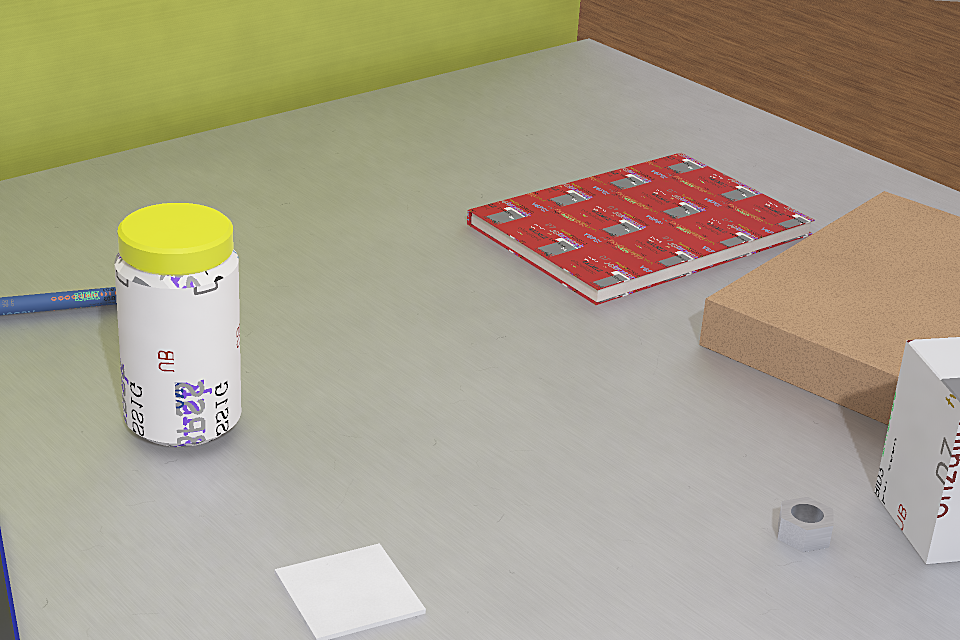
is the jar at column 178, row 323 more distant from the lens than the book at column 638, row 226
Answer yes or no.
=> No
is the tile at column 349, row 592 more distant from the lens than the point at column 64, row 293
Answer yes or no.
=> No
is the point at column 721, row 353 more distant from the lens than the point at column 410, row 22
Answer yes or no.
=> No
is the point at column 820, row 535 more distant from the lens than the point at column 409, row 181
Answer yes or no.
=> No
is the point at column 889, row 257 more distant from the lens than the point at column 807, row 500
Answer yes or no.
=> Yes
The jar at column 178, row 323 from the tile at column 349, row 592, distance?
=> 166 mm
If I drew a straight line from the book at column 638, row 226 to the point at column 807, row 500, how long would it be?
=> 323 mm
